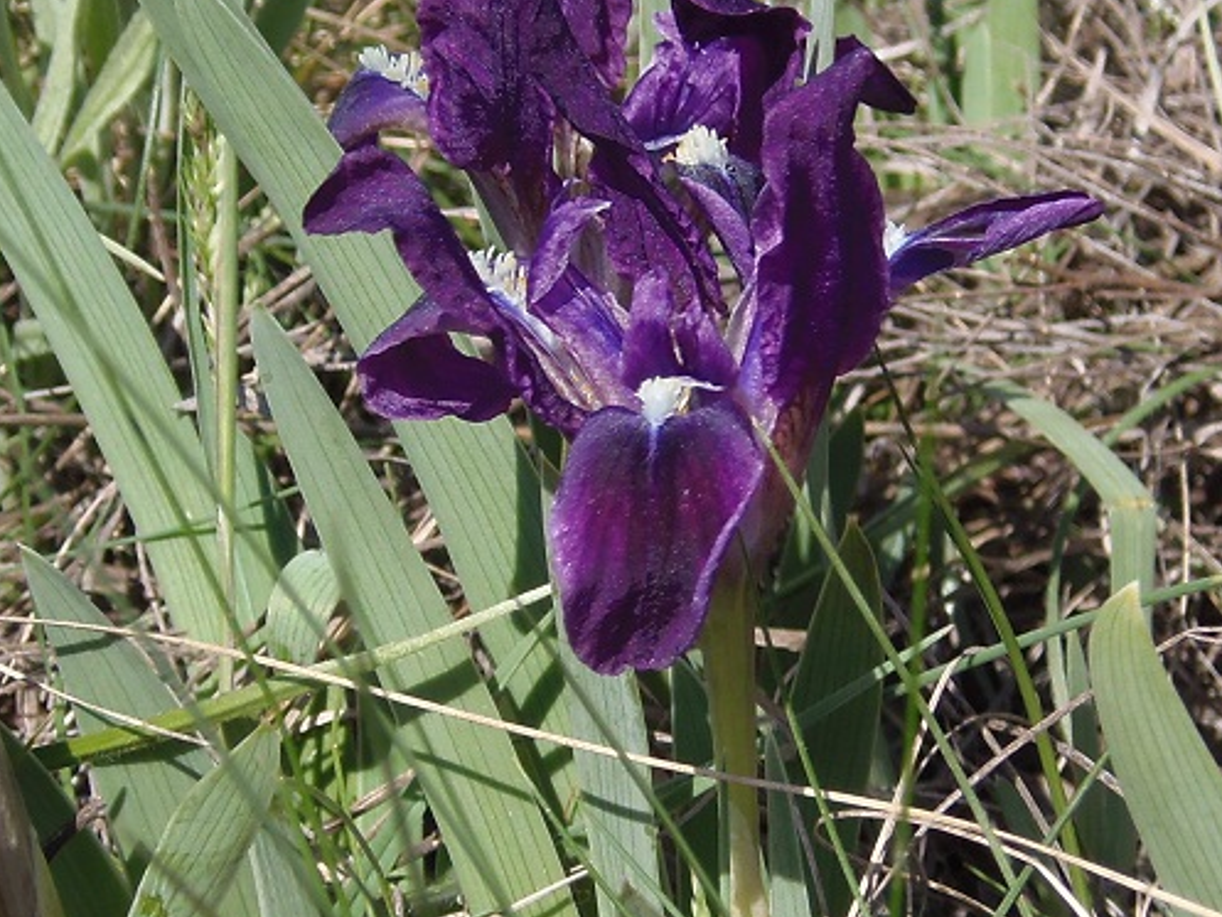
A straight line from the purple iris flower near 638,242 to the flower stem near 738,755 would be 0.052 metres long.
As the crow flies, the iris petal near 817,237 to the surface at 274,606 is 0.086 metres.
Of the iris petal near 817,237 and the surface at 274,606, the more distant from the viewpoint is the surface at 274,606.
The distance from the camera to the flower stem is 0.303 metres.
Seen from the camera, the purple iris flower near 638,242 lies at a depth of 0.288 metres.
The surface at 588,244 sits 0.298 metres from the camera.
